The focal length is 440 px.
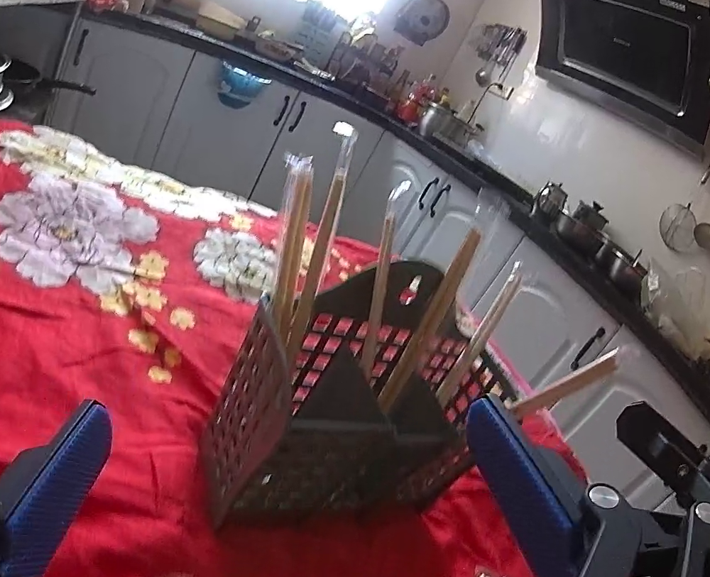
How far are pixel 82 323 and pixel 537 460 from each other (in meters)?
0.308

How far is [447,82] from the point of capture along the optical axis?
2.222 m

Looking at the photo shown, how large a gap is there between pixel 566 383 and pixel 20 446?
0.320m

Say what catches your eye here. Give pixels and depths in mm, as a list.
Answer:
- dark slotted utensil caddy [326,438]: 193 mm

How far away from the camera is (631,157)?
1405 mm

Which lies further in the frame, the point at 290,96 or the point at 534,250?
the point at 290,96

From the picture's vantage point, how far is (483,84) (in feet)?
6.690

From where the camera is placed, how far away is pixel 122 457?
0.212m

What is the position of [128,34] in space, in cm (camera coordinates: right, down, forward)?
(-69.4, -83.0, 109.4)

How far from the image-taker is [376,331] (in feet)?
0.786

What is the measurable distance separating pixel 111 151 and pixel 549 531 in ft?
5.299

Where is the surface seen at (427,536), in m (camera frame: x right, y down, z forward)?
(0.061, 0.184, 0.289)

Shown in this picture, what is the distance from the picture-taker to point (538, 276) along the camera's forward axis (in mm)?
1125

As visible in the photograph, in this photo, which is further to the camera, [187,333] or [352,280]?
[187,333]

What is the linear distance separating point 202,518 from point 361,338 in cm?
14.3

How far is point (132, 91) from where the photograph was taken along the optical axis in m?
1.218

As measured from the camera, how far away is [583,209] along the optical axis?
141.9cm
